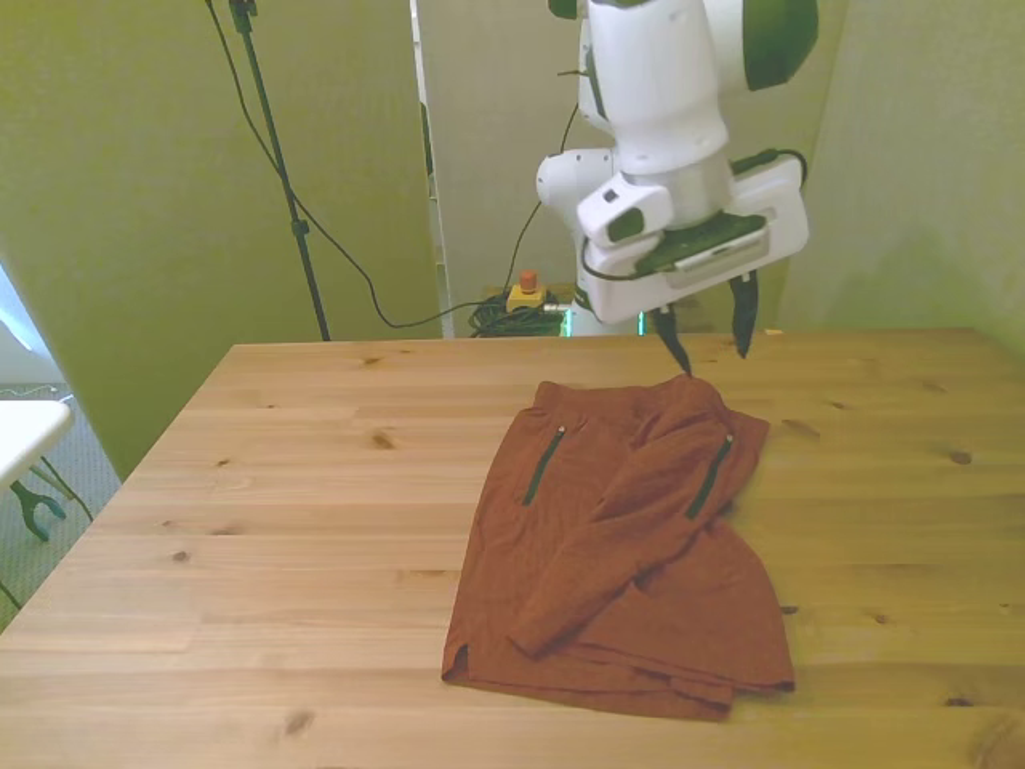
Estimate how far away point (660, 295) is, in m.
0.56
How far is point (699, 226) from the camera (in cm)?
51.1
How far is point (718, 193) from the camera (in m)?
0.49
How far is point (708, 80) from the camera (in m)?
0.45
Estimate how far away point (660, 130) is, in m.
0.46
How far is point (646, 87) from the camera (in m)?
0.44
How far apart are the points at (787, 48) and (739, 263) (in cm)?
16.5
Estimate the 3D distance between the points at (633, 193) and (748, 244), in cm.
11.9
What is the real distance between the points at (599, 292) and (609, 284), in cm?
1.1
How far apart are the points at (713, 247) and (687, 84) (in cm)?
14.2
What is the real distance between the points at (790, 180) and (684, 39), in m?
0.15
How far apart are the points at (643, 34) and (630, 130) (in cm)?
6.4
